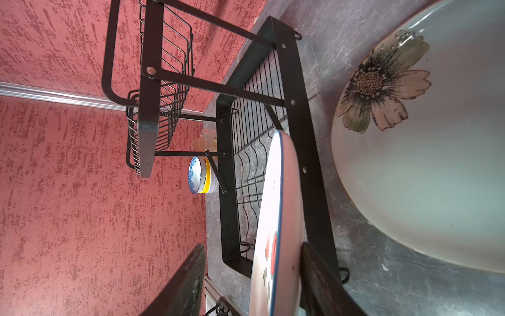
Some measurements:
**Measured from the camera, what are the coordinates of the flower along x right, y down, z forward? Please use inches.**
(5.7, -2.9, 7.5)

